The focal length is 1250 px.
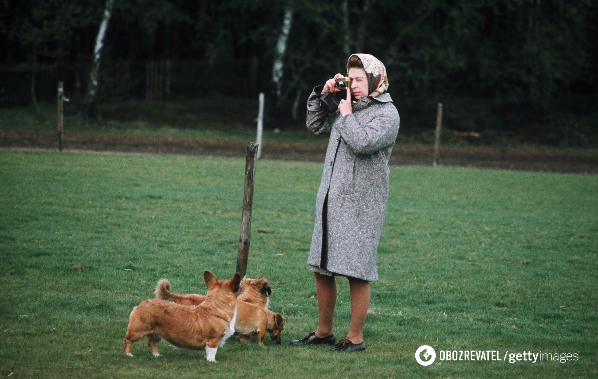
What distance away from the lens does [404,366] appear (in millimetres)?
8805

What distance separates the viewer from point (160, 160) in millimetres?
34062

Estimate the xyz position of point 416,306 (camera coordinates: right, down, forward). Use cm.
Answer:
(117, 117, 1241)

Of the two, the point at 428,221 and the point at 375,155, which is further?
the point at 428,221

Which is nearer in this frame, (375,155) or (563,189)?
(375,155)

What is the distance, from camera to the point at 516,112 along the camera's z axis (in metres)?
65.2

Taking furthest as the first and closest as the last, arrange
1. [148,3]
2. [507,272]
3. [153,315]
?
1. [148,3]
2. [507,272]
3. [153,315]

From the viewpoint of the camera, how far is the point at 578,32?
191 feet

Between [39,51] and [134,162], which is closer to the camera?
[134,162]

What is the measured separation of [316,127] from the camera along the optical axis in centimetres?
944

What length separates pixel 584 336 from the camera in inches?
432

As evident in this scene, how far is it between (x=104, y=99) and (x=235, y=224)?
36.2 metres

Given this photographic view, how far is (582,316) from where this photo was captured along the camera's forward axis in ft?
39.8

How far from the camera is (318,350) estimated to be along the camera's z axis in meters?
9.21

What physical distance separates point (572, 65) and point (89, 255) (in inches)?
1888

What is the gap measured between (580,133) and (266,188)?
3250 cm

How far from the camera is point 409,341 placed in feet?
32.6

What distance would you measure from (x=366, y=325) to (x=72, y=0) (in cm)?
4501

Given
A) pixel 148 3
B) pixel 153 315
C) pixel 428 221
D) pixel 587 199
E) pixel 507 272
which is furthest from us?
pixel 148 3

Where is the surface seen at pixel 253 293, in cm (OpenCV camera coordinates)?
(-36, 83, 988)

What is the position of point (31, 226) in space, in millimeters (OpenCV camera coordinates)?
(-3591, 491, 16734)

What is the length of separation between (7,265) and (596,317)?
605cm

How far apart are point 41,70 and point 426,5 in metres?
16.9
